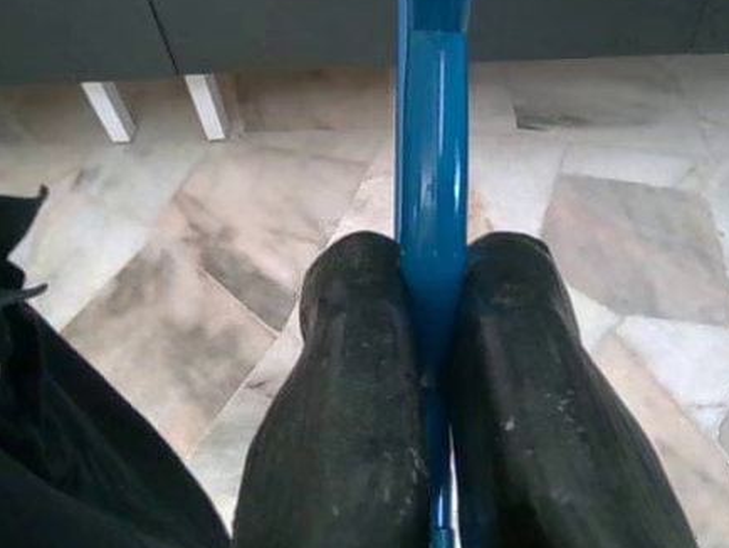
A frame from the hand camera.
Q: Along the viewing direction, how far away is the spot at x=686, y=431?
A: 80.5 cm
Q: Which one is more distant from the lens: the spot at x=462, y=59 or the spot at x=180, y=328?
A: The spot at x=180, y=328
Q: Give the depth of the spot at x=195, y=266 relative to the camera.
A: 103.8 cm
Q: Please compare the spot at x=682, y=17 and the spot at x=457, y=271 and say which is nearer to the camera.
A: The spot at x=457, y=271
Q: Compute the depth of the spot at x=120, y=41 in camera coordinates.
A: 96.2 cm
